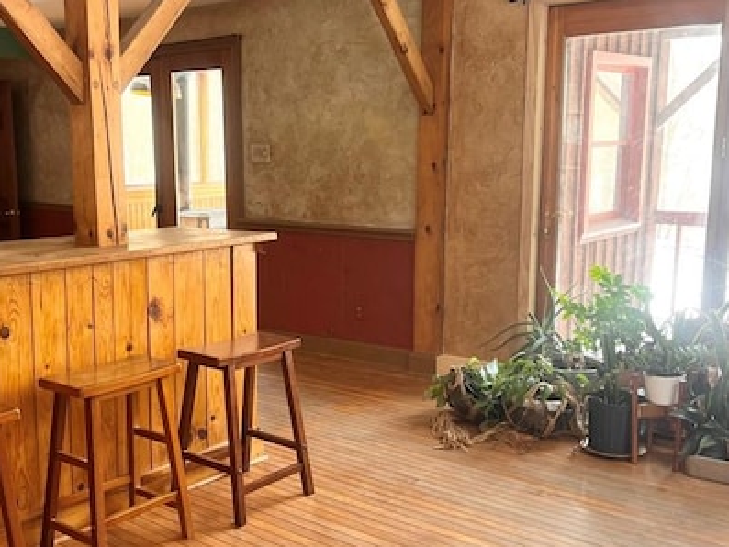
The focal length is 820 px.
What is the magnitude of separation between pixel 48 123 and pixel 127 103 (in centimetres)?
76

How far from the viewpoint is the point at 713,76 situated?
14.1ft

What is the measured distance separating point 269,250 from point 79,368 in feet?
10.4

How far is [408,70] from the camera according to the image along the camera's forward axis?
4.83m

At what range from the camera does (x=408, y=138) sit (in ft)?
17.2

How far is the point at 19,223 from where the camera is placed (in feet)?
25.2

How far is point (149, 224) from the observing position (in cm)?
738

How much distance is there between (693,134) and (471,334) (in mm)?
1661

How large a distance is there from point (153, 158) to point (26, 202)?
1.62m

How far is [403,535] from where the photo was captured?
3.06 metres

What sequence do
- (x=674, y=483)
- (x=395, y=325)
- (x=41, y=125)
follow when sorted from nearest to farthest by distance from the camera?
(x=674, y=483)
(x=395, y=325)
(x=41, y=125)

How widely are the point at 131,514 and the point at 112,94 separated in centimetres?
158

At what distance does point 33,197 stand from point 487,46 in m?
4.89

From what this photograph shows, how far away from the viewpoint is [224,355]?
3.10 meters

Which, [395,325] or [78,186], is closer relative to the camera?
[78,186]

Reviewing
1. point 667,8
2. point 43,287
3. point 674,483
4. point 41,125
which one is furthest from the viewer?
point 41,125

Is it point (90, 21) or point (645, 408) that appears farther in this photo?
point (645, 408)

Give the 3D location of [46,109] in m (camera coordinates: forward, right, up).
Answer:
(7.47, -2.97, 1.54)

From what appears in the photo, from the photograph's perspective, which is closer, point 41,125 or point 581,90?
point 581,90

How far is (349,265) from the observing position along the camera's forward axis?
5.60 meters

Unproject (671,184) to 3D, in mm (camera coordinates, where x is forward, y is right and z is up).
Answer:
(4477, 1596, 464)

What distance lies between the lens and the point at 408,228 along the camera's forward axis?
5.30 metres

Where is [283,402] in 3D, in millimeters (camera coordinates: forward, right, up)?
(4665, -465, -743)
